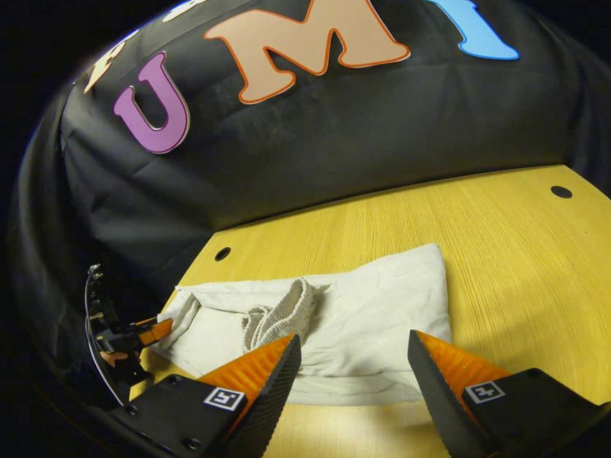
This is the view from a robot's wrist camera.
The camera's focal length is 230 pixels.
Comparing the point at [451, 262] with the point at [319, 278], the object at greater depth is the point at [319, 278].
The ribbed cuffs at [278, 315] sit 241mm from the camera.
The depth at the yellow tabletop at [535, 266] is 191mm.
In terms of distance to the camera, between the point at [432, 402] and the point at [420, 172] the larger belongs to the point at [420, 172].
Along the camera's viewing axis, the point at [499, 357] is 139mm out.
Ranking the point at [363, 190] and the point at [425, 382] by depth, the farther comes out as the point at [363, 190].
